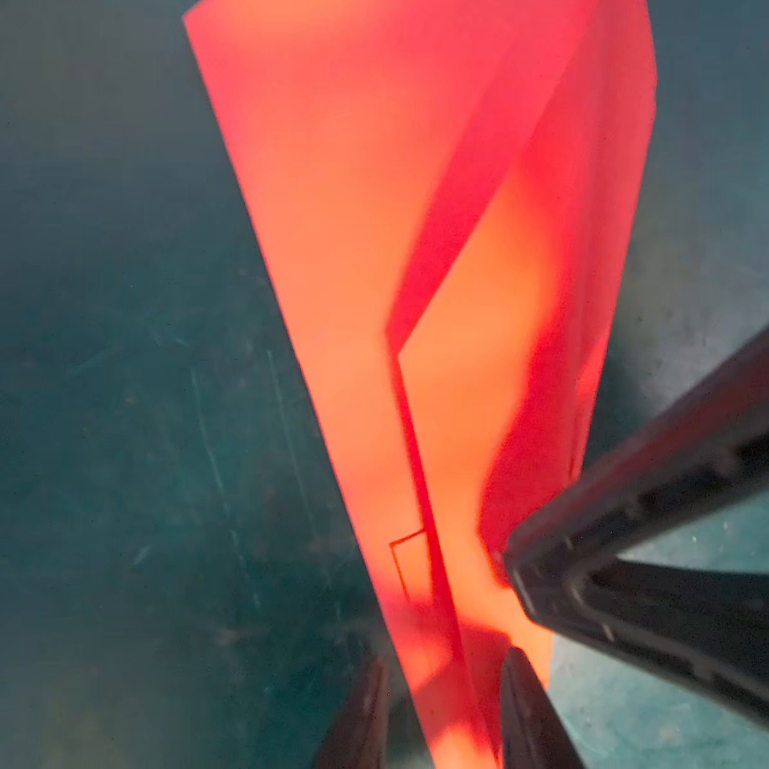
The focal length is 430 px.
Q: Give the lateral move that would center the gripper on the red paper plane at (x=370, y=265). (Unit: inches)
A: 0.6 inches to the left
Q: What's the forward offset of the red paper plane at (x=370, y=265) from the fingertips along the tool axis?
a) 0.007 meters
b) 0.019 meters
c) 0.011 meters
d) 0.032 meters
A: d
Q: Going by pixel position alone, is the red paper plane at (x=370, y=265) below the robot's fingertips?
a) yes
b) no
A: b
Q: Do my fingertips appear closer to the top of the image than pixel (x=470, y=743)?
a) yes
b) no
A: a
